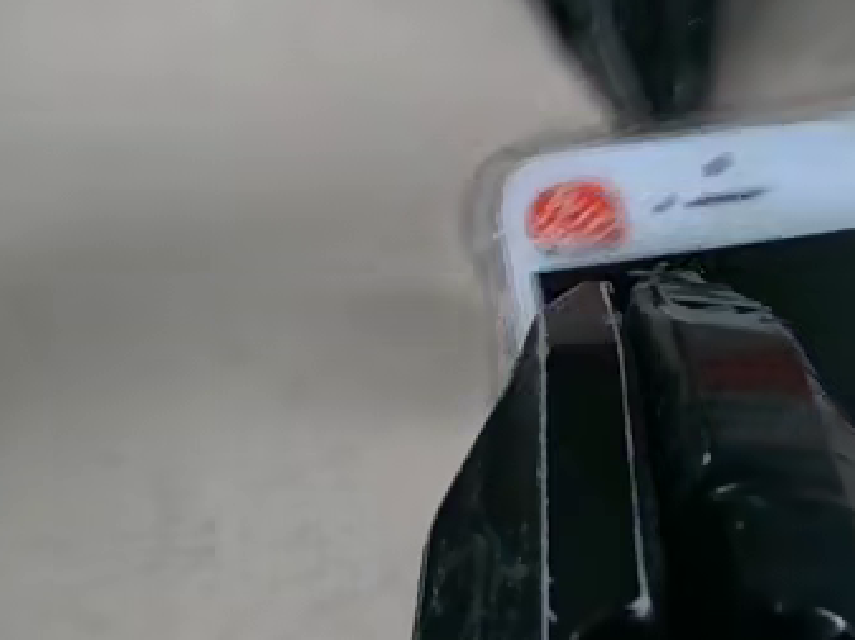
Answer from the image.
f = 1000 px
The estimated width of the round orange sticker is 0.01 metres.
